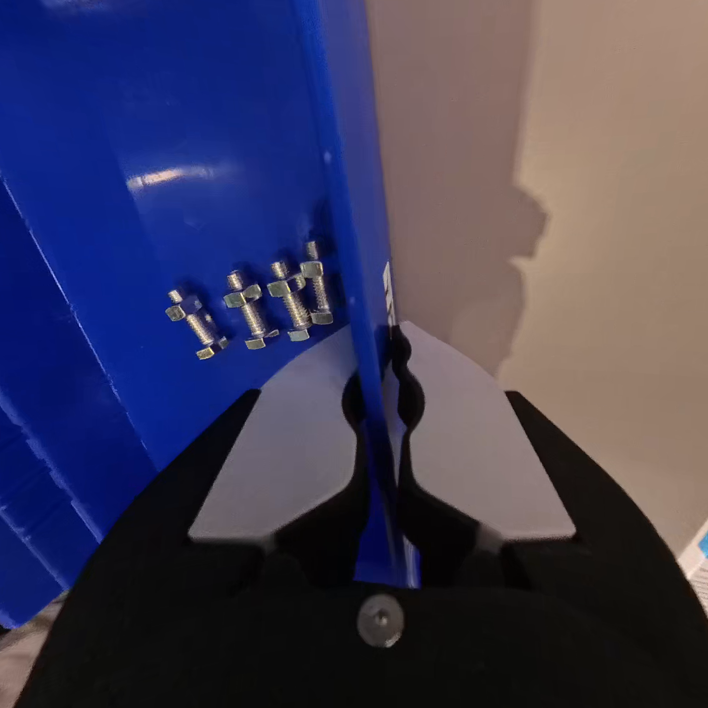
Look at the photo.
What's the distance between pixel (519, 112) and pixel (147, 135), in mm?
approx. 151 mm
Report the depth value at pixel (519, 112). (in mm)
approx. 133 mm
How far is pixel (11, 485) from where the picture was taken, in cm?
approx. 21.0 cm
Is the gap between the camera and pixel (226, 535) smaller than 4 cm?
no
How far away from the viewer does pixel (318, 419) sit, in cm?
approx. 8.9 cm
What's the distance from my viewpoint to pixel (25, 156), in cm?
approx. 19.0 cm
